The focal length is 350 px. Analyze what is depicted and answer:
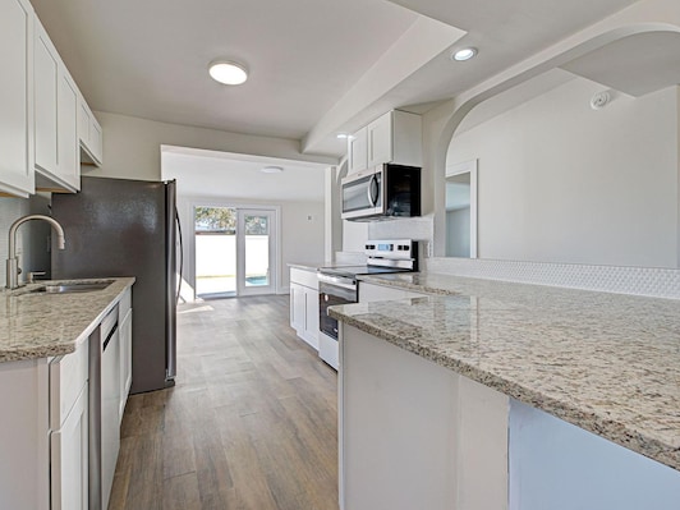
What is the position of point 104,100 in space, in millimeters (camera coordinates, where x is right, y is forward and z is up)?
(-1951, 2826, 1279)

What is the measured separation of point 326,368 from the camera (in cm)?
312

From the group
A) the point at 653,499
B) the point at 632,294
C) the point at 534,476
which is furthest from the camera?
the point at 632,294

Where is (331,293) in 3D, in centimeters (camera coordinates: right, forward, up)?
(-8, 310, -34)

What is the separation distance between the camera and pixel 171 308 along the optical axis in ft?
8.83

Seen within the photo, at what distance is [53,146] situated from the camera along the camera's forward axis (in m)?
1.74

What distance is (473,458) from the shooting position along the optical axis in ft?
2.30

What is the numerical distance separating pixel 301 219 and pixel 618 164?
624cm

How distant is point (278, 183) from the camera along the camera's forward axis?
606cm

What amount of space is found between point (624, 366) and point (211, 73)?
8.85 ft

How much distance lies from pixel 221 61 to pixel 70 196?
1418 mm

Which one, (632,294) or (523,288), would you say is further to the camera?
(523,288)

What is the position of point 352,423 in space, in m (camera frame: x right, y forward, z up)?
(0.04, 1.23, -0.60)

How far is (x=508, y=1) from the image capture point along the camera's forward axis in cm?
153

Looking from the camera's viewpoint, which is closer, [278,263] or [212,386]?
[212,386]

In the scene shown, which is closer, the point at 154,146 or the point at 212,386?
the point at 212,386

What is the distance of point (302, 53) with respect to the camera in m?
2.23

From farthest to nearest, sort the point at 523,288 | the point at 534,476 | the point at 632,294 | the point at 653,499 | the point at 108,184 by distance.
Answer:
the point at 108,184
the point at 523,288
the point at 632,294
the point at 653,499
the point at 534,476

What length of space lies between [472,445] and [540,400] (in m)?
0.23

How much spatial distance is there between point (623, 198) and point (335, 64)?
243 centimetres

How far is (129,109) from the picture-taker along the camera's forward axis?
9.89 feet

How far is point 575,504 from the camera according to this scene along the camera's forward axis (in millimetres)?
661

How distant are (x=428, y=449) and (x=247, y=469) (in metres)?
1.25
